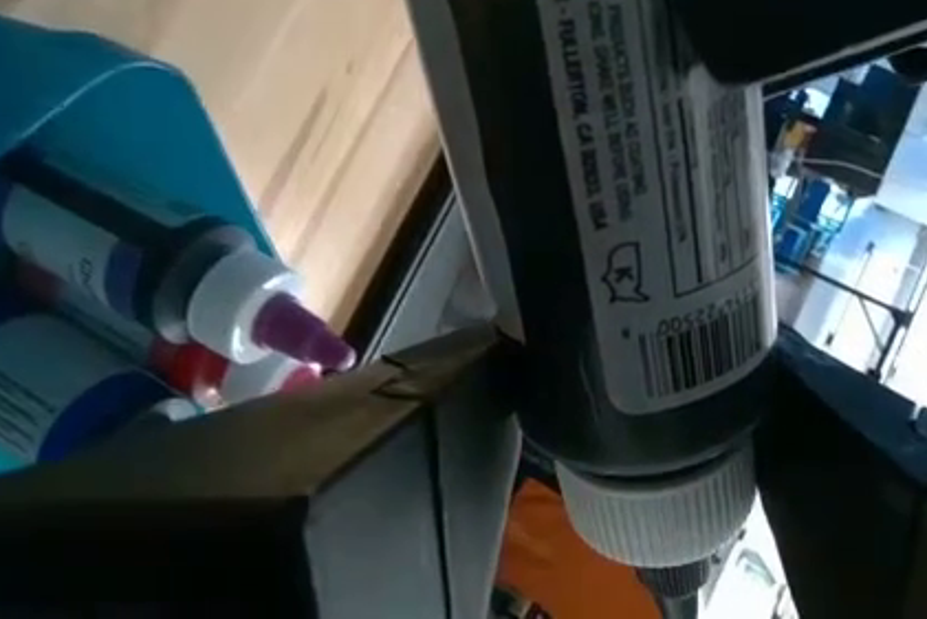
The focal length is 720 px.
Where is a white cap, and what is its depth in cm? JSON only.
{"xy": [657, 523], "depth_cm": 8.9}
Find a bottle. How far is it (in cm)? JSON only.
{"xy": [164, 263], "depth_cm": 16.9}
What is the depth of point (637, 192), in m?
0.073
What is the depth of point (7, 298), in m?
0.197
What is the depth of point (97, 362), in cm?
18.7
